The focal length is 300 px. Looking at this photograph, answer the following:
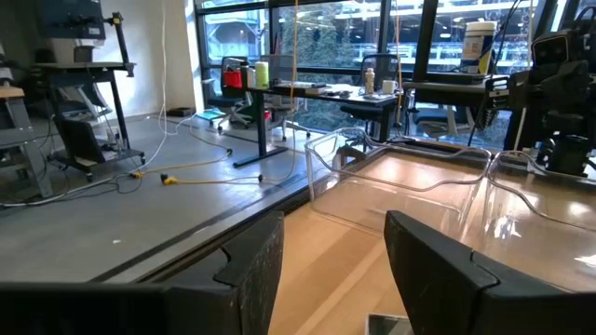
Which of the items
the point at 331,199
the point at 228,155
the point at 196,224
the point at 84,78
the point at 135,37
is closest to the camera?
the point at 331,199

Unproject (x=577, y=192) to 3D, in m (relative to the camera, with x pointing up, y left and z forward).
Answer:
(-0.041, -0.540, 0.581)

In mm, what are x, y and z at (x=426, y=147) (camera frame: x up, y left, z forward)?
(65, -341, 818)

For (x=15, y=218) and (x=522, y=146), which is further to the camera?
(x=15, y=218)

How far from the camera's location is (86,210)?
2200 millimetres

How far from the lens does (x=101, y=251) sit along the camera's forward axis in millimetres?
1752

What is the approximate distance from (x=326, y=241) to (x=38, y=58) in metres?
3.61

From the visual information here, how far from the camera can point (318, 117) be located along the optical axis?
393.6 cm

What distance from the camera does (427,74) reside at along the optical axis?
1078 mm

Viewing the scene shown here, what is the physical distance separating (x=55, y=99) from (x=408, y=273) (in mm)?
3329

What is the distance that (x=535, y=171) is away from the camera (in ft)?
2.03

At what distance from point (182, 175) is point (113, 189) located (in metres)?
0.58

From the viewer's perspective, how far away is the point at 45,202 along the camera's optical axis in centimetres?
228.8

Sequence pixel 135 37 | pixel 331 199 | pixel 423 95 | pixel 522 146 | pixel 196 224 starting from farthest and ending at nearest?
pixel 135 37, pixel 196 224, pixel 423 95, pixel 522 146, pixel 331 199

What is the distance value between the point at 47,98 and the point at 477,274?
133.37 inches

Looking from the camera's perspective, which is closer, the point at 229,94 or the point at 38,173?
the point at 38,173

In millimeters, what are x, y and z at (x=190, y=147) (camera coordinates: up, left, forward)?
(285, 1321, 3599)

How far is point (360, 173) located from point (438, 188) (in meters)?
0.16

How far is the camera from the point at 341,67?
3741 millimetres

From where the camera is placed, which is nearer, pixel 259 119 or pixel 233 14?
pixel 259 119

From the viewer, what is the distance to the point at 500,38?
1222 mm

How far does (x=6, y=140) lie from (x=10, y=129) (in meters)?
0.10

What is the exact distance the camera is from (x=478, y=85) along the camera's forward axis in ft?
3.16
